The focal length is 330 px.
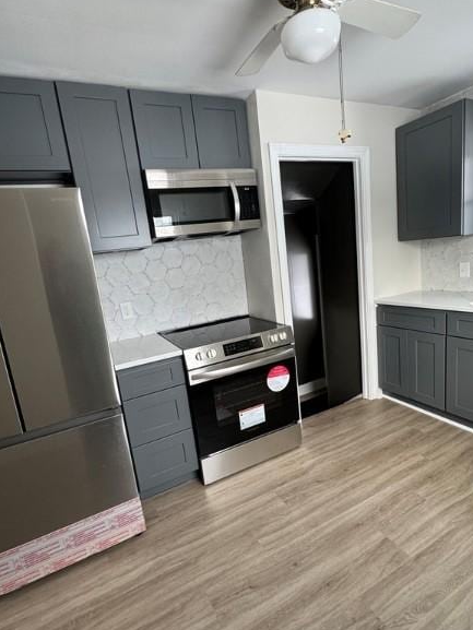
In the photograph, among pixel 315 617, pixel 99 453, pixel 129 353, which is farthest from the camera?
pixel 129 353

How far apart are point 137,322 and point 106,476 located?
1.04m

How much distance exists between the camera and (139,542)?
1757 mm

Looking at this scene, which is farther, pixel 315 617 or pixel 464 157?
pixel 464 157

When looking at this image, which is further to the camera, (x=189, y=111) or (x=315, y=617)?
(x=189, y=111)

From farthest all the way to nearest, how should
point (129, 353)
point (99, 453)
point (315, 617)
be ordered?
point (129, 353) > point (99, 453) > point (315, 617)

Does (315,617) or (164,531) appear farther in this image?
(164,531)

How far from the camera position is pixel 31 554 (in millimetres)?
1568

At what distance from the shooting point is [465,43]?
1.89 m

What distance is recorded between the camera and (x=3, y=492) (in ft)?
4.89

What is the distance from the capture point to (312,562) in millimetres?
1496

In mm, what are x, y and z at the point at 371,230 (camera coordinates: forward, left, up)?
(2755, -1127, 693)

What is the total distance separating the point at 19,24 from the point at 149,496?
2.44 m

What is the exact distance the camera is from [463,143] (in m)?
2.28

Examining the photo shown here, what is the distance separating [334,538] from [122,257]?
208 centimetres

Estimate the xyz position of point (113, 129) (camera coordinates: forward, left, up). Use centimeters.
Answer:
(195, 71, 107)

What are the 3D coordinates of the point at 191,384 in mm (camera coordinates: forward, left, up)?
(1948, 261, -414)

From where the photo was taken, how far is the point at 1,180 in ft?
6.30

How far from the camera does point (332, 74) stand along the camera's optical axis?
2060mm

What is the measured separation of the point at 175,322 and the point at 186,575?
154cm

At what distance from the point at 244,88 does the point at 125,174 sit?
0.95 metres

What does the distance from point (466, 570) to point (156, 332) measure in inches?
83.9

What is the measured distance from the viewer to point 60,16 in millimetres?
1381
